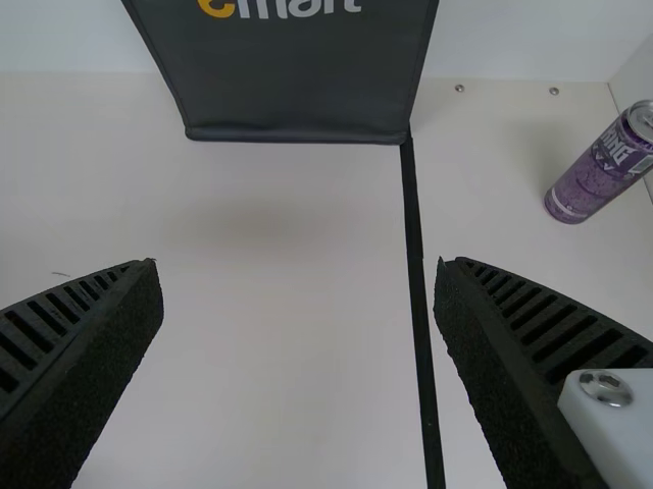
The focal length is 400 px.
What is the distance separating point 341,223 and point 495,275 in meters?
0.39

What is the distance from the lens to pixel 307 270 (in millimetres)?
464

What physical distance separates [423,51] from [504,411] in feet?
1.39

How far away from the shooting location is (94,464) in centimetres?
37.8

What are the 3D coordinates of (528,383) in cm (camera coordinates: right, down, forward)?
(3.5, 2.4, 6.9)

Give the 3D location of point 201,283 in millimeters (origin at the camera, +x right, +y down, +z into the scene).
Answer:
(-143, 45, 454)

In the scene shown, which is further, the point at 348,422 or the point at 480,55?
the point at 480,55

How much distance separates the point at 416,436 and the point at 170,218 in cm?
36.9

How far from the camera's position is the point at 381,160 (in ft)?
1.74

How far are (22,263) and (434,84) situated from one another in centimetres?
58.8

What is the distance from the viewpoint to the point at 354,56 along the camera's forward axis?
424 millimetres

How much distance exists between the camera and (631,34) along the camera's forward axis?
0.54 metres

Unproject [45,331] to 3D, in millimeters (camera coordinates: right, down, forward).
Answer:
(-56, 17, 79)

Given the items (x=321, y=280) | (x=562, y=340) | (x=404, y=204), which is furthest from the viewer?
(x=404, y=204)

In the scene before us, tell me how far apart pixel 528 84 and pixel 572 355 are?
638 millimetres

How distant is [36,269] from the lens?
457 millimetres

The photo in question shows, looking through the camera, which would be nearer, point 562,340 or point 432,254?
point 562,340

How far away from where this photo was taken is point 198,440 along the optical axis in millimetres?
388

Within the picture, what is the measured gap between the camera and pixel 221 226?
484 millimetres

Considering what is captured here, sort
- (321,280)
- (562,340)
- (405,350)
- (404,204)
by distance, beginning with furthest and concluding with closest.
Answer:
(404,204) > (321,280) > (405,350) > (562,340)

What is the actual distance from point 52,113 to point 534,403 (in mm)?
673

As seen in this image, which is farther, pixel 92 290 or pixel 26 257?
pixel 26 257

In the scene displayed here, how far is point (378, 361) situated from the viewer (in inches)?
16.66
